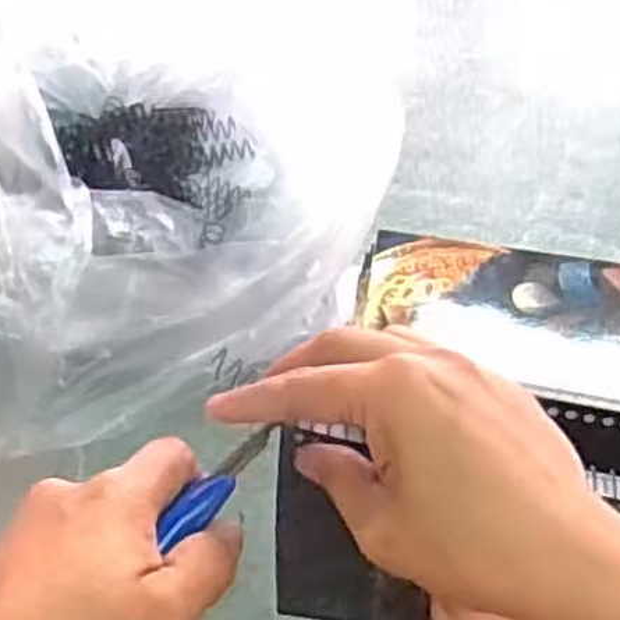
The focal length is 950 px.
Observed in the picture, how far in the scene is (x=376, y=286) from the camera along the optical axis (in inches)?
21.44

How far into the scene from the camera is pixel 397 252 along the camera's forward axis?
0.563 metres

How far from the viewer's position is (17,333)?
44.8cm

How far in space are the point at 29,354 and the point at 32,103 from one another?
129 mm

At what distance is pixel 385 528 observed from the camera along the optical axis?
28.2 centimetres

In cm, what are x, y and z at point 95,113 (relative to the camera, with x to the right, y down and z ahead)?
(-12.7, -11.7, 55.4)

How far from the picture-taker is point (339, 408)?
0.291 meters

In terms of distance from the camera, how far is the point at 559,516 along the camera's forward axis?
10.30 inches

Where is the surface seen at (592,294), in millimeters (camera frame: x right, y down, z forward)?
(160, -9, 548)

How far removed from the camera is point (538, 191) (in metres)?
0.708

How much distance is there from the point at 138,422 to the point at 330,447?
0.172m

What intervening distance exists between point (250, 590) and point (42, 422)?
13.2 centimetres

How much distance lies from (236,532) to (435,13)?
68.1 centimetres

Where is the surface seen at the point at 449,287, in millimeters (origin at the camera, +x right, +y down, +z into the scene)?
(79, -13, 548)

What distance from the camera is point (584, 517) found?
26.7 centimetres

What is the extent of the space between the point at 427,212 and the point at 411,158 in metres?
0.061

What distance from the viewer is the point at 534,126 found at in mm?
760

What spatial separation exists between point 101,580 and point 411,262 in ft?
1.088
